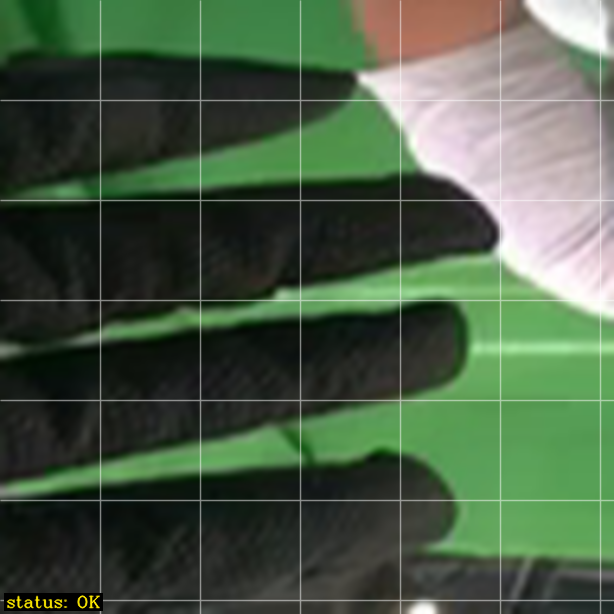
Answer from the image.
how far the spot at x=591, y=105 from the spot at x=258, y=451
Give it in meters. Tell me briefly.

Close to 0.736 m.

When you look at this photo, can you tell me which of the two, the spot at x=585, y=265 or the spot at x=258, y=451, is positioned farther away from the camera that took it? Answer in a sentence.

I think the spot at x=258, y=451.

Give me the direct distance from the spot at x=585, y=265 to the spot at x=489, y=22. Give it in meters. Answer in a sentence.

I get 0.200 m.

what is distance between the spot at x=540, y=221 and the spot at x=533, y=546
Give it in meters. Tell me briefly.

0.767 m

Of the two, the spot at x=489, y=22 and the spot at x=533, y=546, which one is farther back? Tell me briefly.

The spot at x=533, y=546, by depth.

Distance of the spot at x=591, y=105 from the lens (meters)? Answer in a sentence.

It's roughly 0.597 m from the lens.

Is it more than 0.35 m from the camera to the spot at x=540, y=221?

yes

